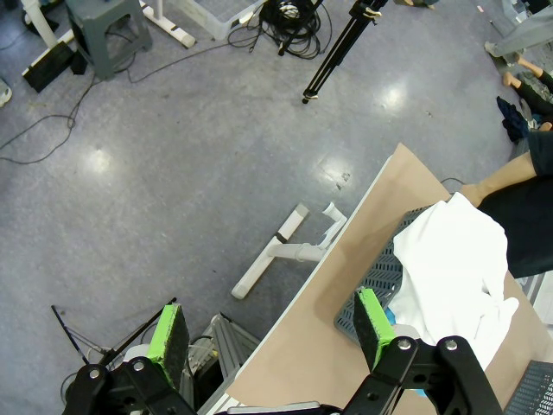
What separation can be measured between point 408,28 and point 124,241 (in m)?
2.215

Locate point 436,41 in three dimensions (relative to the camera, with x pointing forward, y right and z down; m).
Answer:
(1.890, 1.209, -1.277)

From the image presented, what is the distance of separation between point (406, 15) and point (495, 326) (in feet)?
7.352

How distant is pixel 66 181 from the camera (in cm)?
120.9

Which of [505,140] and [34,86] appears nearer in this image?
[34,86]

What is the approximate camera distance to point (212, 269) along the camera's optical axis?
4.414ft

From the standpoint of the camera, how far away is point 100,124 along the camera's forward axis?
4.171 ft

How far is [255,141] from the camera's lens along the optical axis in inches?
56.94

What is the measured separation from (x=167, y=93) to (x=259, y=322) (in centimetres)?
116.0

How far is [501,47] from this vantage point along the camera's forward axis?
1.985 m

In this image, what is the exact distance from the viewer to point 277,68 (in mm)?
1517

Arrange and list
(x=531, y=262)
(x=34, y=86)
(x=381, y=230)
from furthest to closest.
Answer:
(x=34, y=86) > (x=531, y=262) > (x=381, y=230)

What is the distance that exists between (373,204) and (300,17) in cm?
146.3

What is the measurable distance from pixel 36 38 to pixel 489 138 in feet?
10.154

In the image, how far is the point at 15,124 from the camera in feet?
3.765

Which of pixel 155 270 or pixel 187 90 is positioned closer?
pixel 155 270

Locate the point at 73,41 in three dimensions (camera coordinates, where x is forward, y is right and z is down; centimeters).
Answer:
(124.8, -109.4, -90.8)

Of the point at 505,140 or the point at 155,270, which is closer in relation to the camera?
the point at 155,270

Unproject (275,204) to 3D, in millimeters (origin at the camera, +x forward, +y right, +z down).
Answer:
(1443, -5, -29)

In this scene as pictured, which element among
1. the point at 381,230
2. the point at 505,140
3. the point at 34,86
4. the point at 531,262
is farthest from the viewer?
the point at 505,140

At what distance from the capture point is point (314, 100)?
1.547 metres

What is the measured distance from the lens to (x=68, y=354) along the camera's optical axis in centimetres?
113.4

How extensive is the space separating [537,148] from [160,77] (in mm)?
1563
